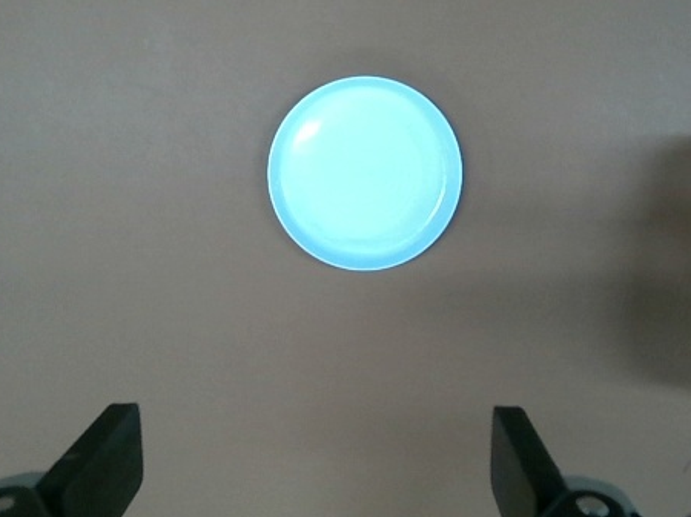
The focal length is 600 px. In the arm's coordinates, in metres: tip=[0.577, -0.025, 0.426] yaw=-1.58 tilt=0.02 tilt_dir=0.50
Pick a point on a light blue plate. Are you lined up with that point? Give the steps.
Light blue plate: pixel (364, 169)
Spot straight below the gripper: (348, 247)
Offset right in the picture ≈ 0.017 m
Offset up in the picture ≈ 0.077 m
Picture right, in the arm's axes = (cos(yaw), sin(yaw)) = (cos(-1.58), sin(-1.58)) = (-0.009, -1.000)
Picture up, in the arm's axes = (-sin(yaw), cos(yaw)) = (1.000, -0.009)
Move = offset right * picture right + offset up * picture up = 0.017 * (-0.009, -1.000) + 0.077 * (1.000, -0.009) = (0.077, -0.018) m
New position = tip + move = (0.577, -0.025) + (0.077, -0.018) = (0.654, -0.043) m
Length of the move = sqrt(0.077^2 + (-0.018)^2) = 0.079 m
Lined up (within 0.02 m)? 0.079 >= 0.02, so no
